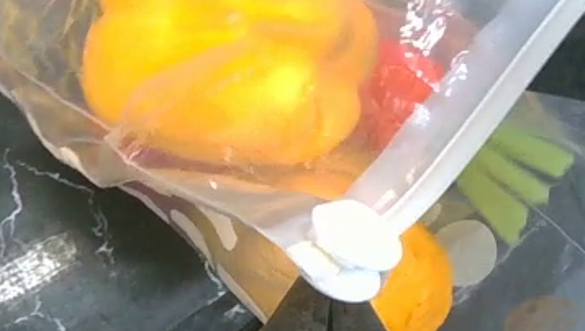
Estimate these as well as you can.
> Depth of the point at (497, 20) from the viewer?
132 mm.
> Which would the camera see as farther away: the point at (99, 238) or the point at (435, 179)?
The point at (99, 238).
> Please give distance of the point at (189, 253) from the point at (456, 156).
269 mm.
> How far back from the lens is the point at (86, 269)?
345 mm.
